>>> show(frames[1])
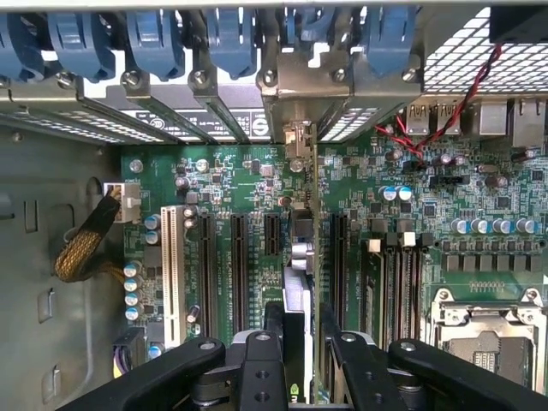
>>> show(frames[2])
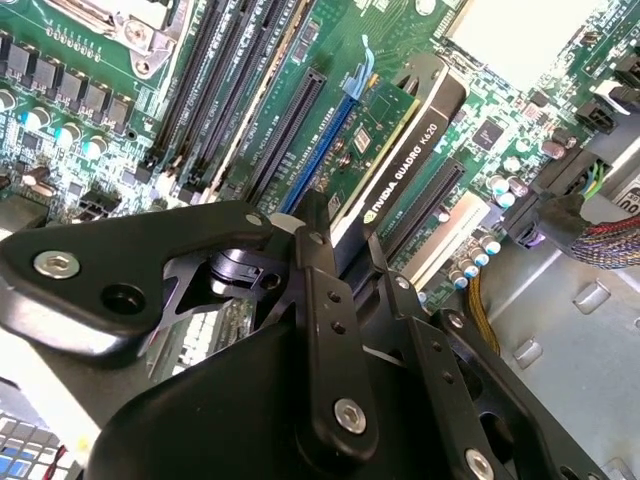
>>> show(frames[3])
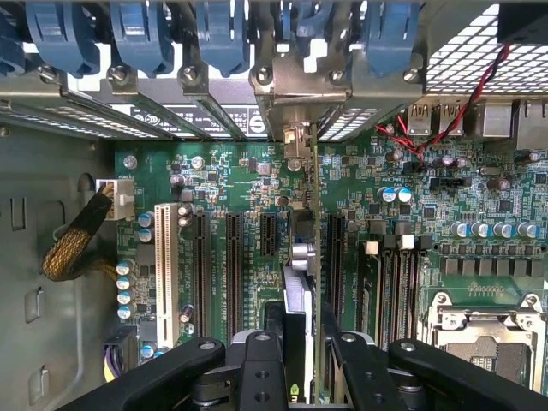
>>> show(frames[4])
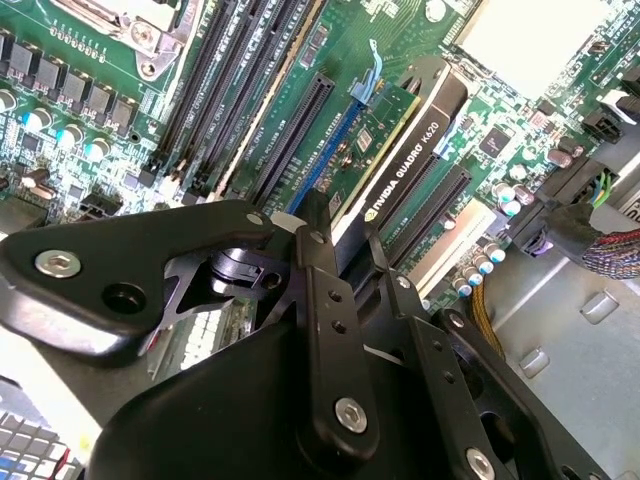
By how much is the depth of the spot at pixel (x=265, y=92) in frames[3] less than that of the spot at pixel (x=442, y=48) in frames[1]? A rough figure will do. 2 centimetres.
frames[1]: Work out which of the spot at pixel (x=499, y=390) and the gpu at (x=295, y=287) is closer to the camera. The spot at pixel (x=499, y=390).
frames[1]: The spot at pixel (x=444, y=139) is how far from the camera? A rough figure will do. 20 centimetres.
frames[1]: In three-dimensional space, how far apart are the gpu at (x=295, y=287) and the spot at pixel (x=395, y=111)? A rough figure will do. 9 centimetres.
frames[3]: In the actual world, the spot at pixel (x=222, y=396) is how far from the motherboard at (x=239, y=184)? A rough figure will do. 13 centimetres.
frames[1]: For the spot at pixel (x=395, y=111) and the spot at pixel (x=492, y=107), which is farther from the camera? The spot at pixel (x=492, y=107).
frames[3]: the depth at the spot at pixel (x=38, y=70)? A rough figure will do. 9 centimetres.
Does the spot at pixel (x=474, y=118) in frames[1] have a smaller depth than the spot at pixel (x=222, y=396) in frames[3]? No.
